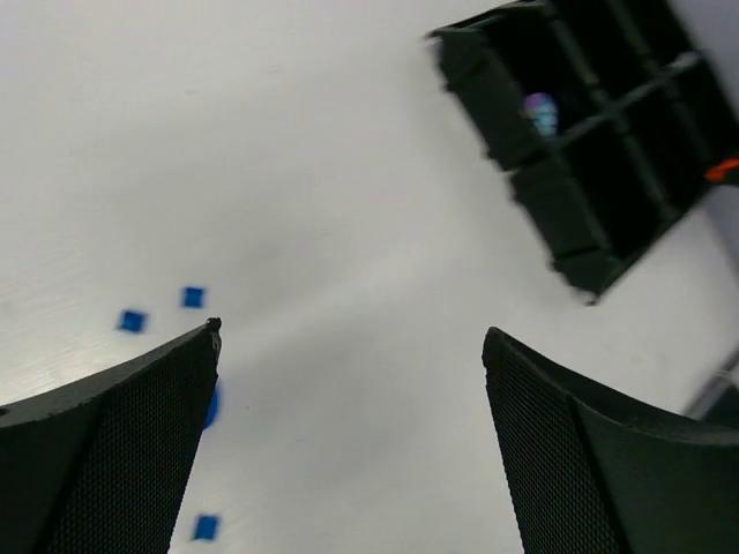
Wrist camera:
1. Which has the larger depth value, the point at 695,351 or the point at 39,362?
point at 695,351
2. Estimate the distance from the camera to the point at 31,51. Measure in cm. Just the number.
35.3
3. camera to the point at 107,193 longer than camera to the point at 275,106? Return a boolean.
false
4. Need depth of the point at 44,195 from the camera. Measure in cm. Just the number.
33.6
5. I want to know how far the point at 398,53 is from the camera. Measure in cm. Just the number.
49.8
